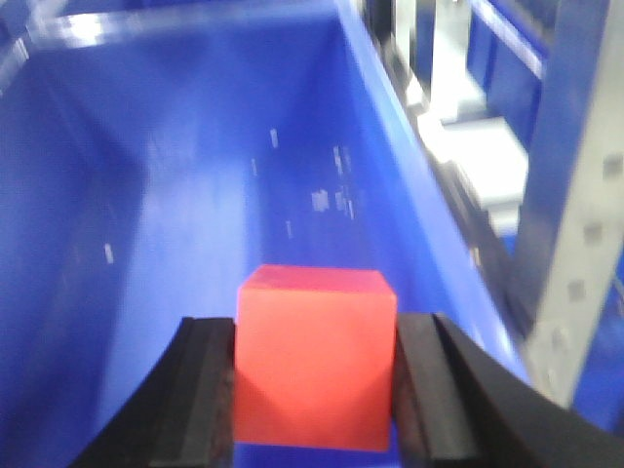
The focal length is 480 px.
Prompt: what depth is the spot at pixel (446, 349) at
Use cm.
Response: About 9.8 cm.

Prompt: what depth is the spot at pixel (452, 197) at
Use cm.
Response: About 53.9 cm.

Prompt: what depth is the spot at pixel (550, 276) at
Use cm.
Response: About 33.5 cm.

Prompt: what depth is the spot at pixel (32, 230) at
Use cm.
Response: About 45.0 cm.

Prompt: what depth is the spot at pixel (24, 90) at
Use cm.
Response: About 47.5 cm.

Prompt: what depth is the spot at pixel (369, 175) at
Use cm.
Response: About 44.2 cm.

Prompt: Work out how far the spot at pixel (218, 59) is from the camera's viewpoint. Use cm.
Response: Close to 52.5 cm.

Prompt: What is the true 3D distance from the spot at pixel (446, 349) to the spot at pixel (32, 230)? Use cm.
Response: ~45.3 cm

